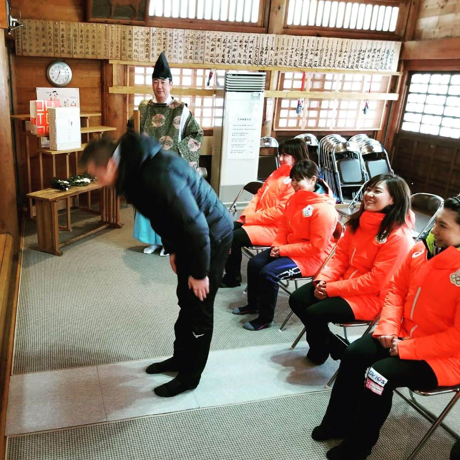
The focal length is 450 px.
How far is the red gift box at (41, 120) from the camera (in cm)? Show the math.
Edge pixels: (40, 100), (38, 136)
True span: about 34.8 cm
Span in pixels = sqrt((40 - 38)^2 + (136 - 100)^2) = 36 px
Distance = focal length * true span / span in pixels = 450 * 34.8 / 36 = 435.0 cm
